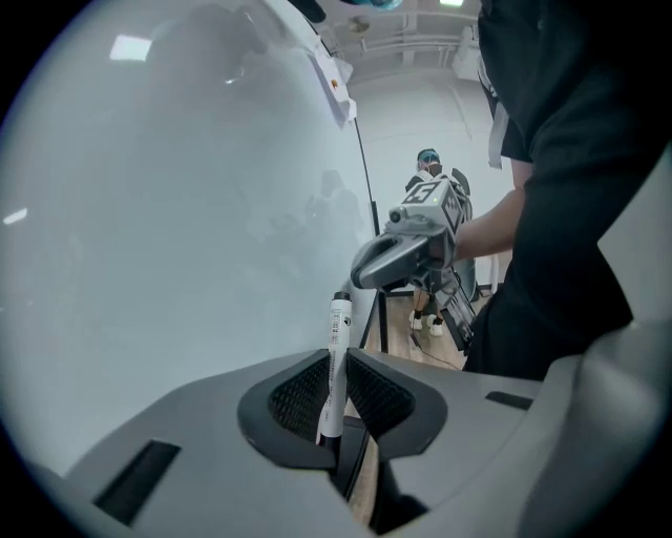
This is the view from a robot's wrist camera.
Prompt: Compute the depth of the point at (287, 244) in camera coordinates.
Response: approx. 13.4 cm

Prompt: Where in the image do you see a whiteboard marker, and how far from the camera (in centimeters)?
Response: (338, 321), 11.1 cm

